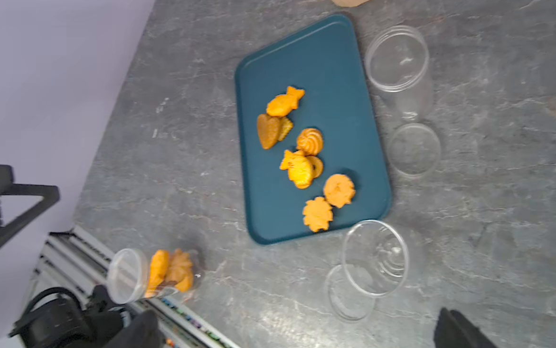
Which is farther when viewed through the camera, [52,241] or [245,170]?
[52,241]

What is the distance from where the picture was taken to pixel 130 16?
725 millimetres

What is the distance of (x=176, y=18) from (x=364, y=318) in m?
0.655

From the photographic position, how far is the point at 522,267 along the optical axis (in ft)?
1.084

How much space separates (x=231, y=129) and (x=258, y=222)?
164mm

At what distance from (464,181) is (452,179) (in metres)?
0.012

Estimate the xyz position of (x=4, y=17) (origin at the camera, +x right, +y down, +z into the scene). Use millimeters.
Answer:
(-479, -257, 573)

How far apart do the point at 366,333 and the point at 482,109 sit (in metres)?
0.290

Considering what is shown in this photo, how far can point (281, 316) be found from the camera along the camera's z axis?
454 mm

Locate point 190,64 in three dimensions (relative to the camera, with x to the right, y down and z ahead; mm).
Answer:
(-174, -208, 644)

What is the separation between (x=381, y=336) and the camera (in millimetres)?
386

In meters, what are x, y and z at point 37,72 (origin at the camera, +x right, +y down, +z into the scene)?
(-0.458, -0.184, 0.628)

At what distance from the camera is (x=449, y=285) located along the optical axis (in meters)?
0.360

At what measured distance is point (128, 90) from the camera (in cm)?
72.5

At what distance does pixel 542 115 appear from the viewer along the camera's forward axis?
1.117 feet

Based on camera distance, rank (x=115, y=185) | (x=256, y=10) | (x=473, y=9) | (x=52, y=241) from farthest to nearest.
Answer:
1. (x=52, y=241)
2. (x=115, y=185)
3. (x=256, y=10)
4. (x=473, y=9)

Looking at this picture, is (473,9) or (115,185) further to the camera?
(115,185)

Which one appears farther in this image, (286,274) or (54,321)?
(54,321)

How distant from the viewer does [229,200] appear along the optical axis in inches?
20.99

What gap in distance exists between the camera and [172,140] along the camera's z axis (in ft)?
2.055

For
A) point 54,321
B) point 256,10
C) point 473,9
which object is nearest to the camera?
point 473,9

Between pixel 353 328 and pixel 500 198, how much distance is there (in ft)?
0.737

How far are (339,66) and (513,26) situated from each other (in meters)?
0.225
